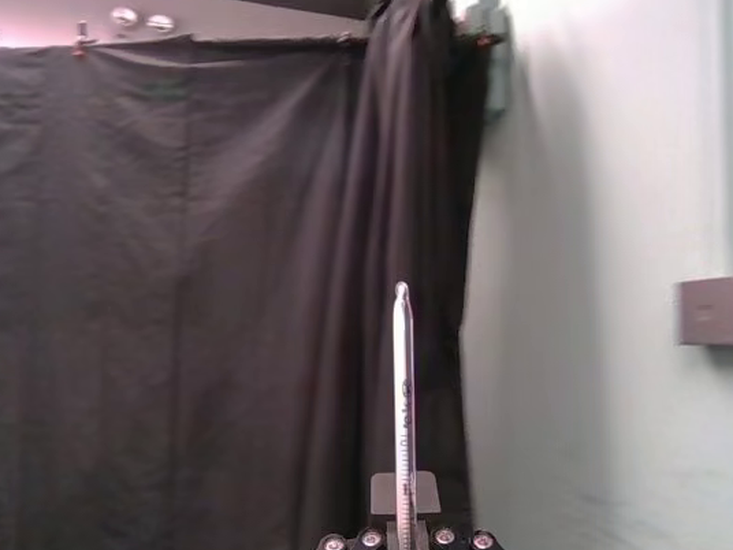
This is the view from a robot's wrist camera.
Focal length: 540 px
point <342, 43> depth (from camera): 136 cm
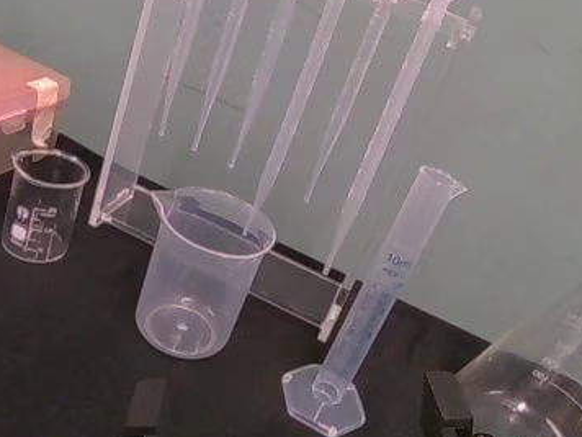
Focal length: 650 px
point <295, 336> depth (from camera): 36 cm
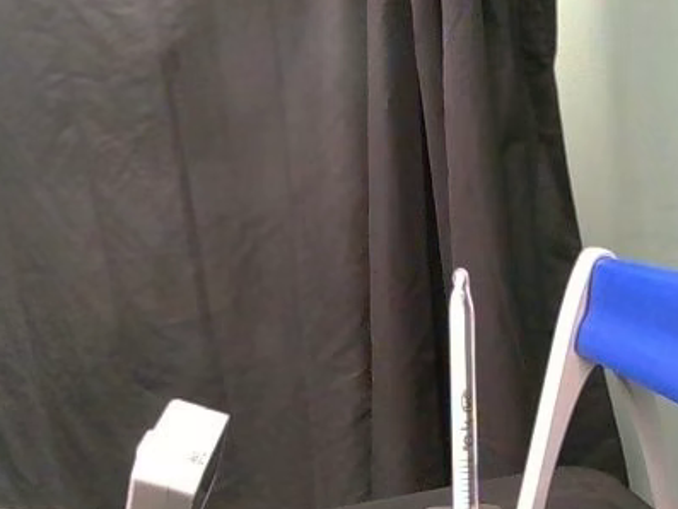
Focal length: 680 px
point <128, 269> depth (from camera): 128 cm
